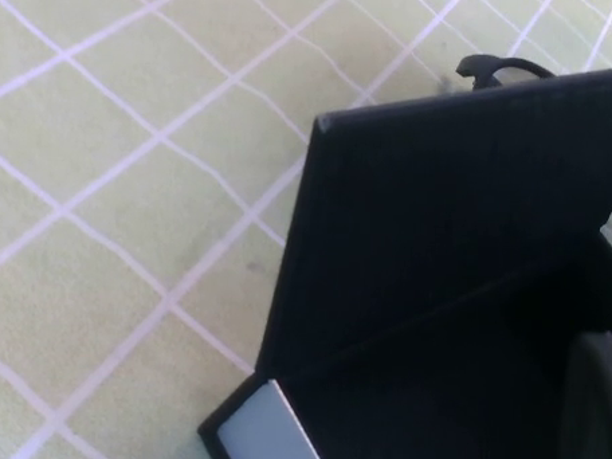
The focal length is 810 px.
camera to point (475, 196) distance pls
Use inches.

Roughly 8.6 inches.

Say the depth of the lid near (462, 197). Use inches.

Roughly 8.4 inches.

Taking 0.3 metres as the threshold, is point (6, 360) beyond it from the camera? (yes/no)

No.

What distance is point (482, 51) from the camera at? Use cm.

Roughly 40.0 centimetres.

